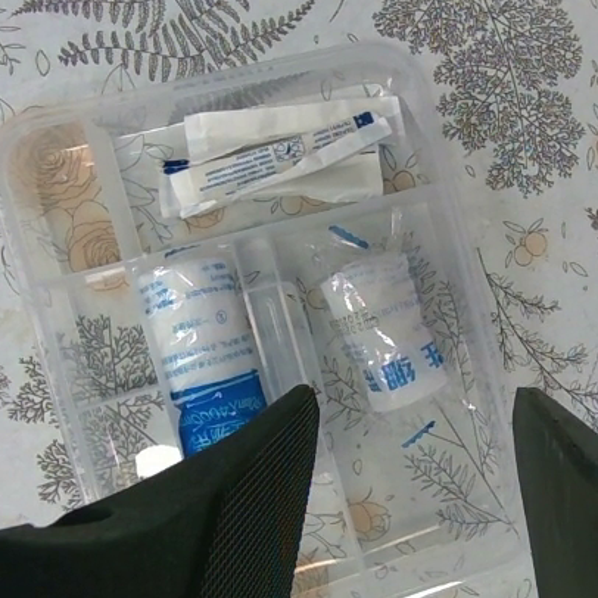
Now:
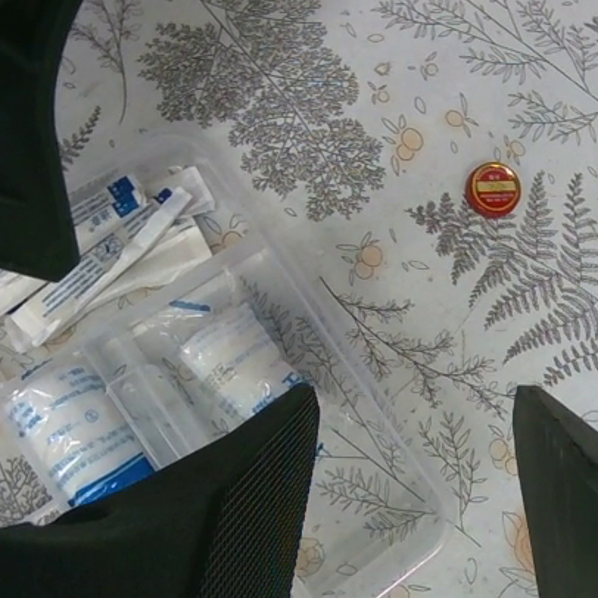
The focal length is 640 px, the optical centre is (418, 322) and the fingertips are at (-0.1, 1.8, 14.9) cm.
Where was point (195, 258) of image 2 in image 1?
[365, 187]
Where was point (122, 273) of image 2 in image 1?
[293, 179]
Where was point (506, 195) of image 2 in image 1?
out of view
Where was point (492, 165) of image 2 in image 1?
out of view
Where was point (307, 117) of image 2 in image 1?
[519, 76]
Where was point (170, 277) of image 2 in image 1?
[333, 197]
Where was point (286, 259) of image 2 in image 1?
[451, 219]
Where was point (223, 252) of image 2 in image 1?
[397, 194]
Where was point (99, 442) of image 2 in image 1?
[221, 346]
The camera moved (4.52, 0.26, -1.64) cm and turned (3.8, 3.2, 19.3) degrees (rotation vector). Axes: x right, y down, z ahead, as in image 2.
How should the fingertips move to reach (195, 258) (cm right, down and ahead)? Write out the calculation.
Same point in image 1: (365, 187)
Lens distortion: small
Corrected for the turn = (365, 187) rotated by (-3.8, -3.2, -19.3) degrees = (296, 260)
Shift in x = 296 − 195 = 101 px
Pixels from centre = 296 − 418 = -122 px
Depth = (focal length × move right − pixels from centre × move ahead) ÷ shift = (640 × 4.52 − (-122) × (-1.64)) ÷ 101 = (2892.8 − 200.08) ÷ 101 = 2692.72 ÷ 101 = 26.7 cm
Right of the camera = (x − centre x) × depth ÷ focal length = (195 − 418) × 26.7 ÷ 640 = -9.3 cm
Down from the camera = (y − centre y) × depth ÷ focal length = (258 − 322) × 26.7 ÷ 640 = -2.7 cm
Offset = (right, down, depth) − fingertips = (-9.3, -2.7, 26.7) − (-0.1, 1.8, 14.9) = (-9.2, -4.5, 11.8) cm
If I closed now, would that point be between the fingertips? no
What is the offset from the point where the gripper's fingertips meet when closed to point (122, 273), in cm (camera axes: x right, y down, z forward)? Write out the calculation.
Same point in image 1: (293, 179)
Lens distortion: small
Corrected for the turn = (293, 179) rotated by (-3.8, -3.2, -19.3) degrees = (224, 276)
Shift in x = 224 − 122 = 102 px
Pixels from centre = 224 − 418 = -194 px
Depth = (focal length × move right − pixels from centre × move ahead) ÷ shift = (640 × 4.52 − (-194) × (-1.64)) ÷ 102 = (2892.8 − 318.16) ÷ 102 = 2574.64 ÷ 102 = 25.2 cm
Right of the camera = (x − centre x) × depth ÷ focal length = (122 − 418) × 25.2 ÷ 640 = -11.7 cm
Down from the camera = (y − centre y) × depth ÷ focal length = (273 − 322) × 25.2 ÷ 640 = -1.9 cm
Offset = (right, down, depth) − fingertips = (-11.7, -1.9, 25.2) − (-0.1, 1.8, 14.9) = (-11.6, -3.7, 10.3) cm
If I closed now, would that point be between the fingertips? no
